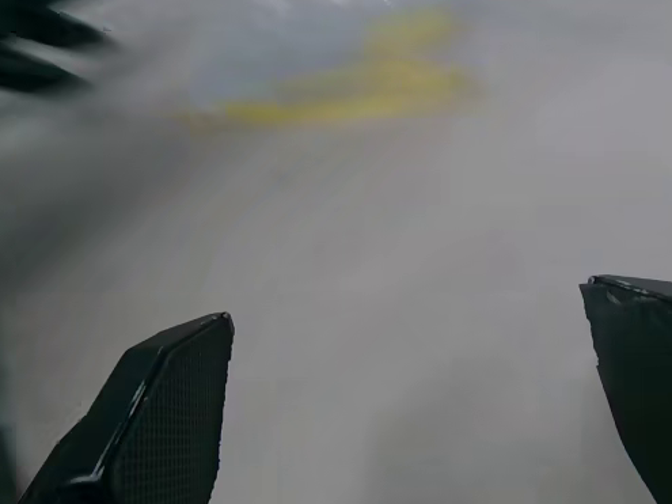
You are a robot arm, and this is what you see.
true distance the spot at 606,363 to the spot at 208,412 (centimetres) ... 6.7
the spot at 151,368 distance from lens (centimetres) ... 7.1
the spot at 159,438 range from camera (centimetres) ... 6.8
